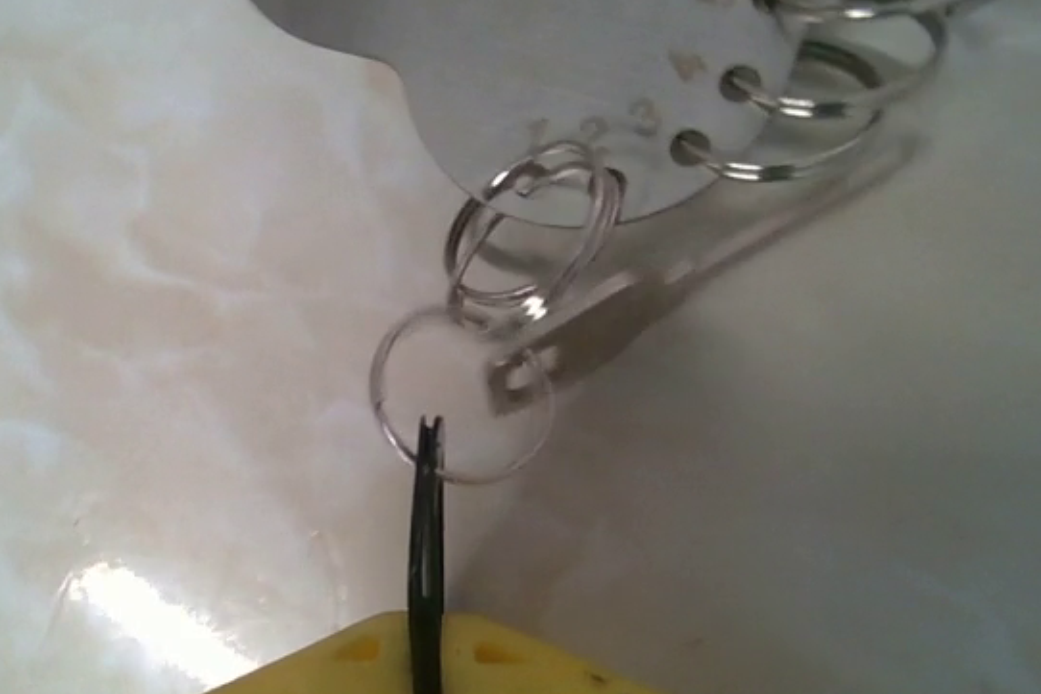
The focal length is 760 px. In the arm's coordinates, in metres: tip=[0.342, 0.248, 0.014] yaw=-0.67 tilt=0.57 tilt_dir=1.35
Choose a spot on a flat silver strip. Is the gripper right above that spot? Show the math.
Flat silver strip: pixel (638, 302)
Going straight down, the gripper lands at: (439, 645)
Error right in the image ≈ 0.026 m
Error up in the image ≈ 0.043 m
Image right, in the arm's axes = (cos(yaw), sin(yaw)) = (cos(-0.67), sin(-0.67)) = (0.784, -0.621)
Image up, in the arm's axes = (-sin(yaw), cos(yaw)) = (0.621, 0.784)
Move = error right × image right + error up × image up = 0.026 × (0.784, -0.621) + 0.043 × (0.621, 0.784) = (0.047, 0.018) m
Target = tip + move = (0.342, 0.248) + (0.047, 0.018) = (0.389, 0.266) m
Length of the move = √(0.047² + 0.018²) = 0.050 m
Lined up (within 0.02 m)? 0.050 ≥ 0.02, so no
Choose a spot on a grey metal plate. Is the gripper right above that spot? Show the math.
Grey metal plate: pixel (579, 16)
Going straight down, the gripper lands at: (439, 645)
Error right in the image ≈ 0.018 m
Error up in the image ≈ 0.080 m
Image right, in the arm's axes = (cos(yaw), sin(yaw)) = (cos(-0.67), sin(-0.67)) = (0.784, -0.621)
Image up, in the arm's axes = (-sin(yaw), cos(yaw)) = (0.621, 0.784)
Move = error right × image right + error up × image up = 0.018 × (0.784, -0.621) + 0.080 × (0.621, 0.784) = (0.064, 0.052) m
Target = tip + move = (0.342, 0.248) + (0.064, 0.052) = (0.406, 0.300) m
Length of the move = √(0.064² + 0.052²) = 0.082 m
Lined up (within 0.02 m)? 0.082 ≥ 0.02, so no
